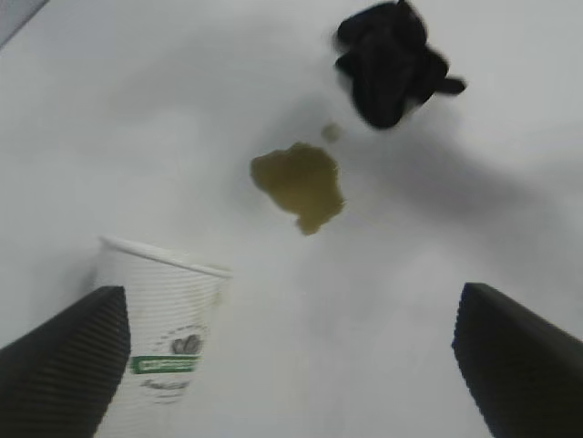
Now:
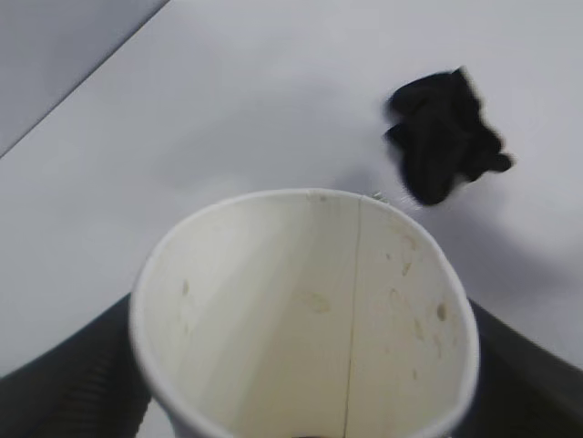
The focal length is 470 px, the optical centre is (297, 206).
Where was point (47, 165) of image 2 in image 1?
[25, 79]
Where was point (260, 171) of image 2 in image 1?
[239, 76]
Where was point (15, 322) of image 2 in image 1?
[5, 232]
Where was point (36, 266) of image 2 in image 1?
[21, 179]
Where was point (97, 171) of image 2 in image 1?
[74, 83]
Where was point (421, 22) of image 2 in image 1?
out of view
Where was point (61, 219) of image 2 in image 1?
[42, 133]
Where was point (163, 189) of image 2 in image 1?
[141, 99]
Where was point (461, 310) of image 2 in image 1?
on the gripper
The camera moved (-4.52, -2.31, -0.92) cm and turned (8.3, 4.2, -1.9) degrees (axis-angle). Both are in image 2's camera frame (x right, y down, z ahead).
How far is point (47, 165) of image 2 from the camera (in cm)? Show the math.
Match in image 1: (25, 79)
Lens distortion: small
Corrected for the turn = (25, 79) rotated by (-8.3, -4.2, 1.9) degrees = (-11, 136)
Parallax in x = -11 - 47 = -58 px
Pixels from centre = -11 - 297 = -308 px
Depth = (focal length * move right - pixels from centre * move ahead) / parallax = (470 * (-4.52) - (-308) * (-0.92)) / (-58) = (-2124.4 - 283.36) / (-58) = -2407.76 / (-58) = 41.5 cm
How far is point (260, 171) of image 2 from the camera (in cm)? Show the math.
Match in image 1: (239, 76)
Lens distortion: small
Corrected for the turn = (239, 76) rotated by (-8.3, -4.2, 1.9) degrees = (209, 144)
Parallax in x = 209 - 260 = -51 px
Pixels from centre = 209 - 297 = -88 px
Depth = (focal length * move right - pixels from centre * move ahead) / parallax = (470 * (-4.52) - (-88) * (-0.92)) / (-51) = (-2124.4 - 80.96) / (-51) = -2205.36 / (-51) = 43.2 cm
